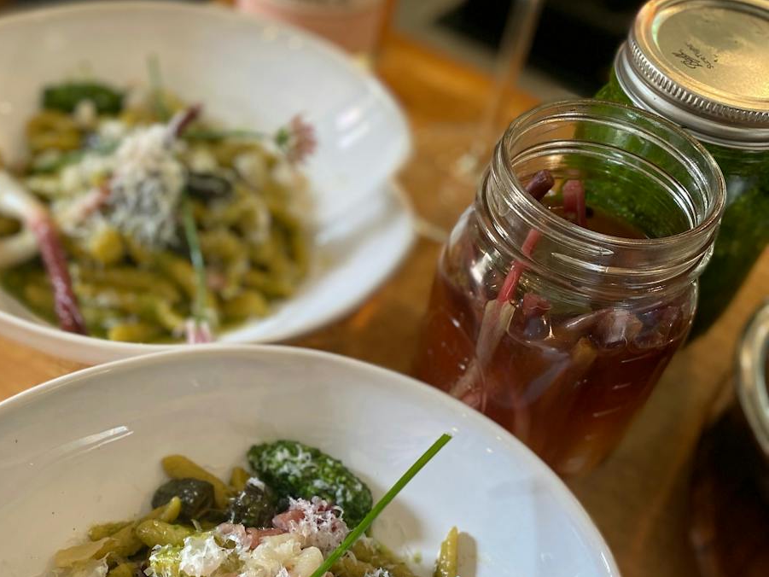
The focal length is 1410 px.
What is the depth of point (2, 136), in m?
0.584
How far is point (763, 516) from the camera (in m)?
0.473
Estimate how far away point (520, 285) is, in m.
0.419
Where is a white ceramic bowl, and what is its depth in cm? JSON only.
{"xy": [114, 43], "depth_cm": 61.4}
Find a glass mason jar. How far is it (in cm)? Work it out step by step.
Location: (573, 275)
Edges: (512, 432), (637, 112)
Size in pixels = √((637 - 512)² + (432 - 112)²) = 344 px
Actual size ≈ 10.3 cm
Distance = focal length · actual size / size in pixels = 1410 · 10.3 / 344 = 42.2 cm
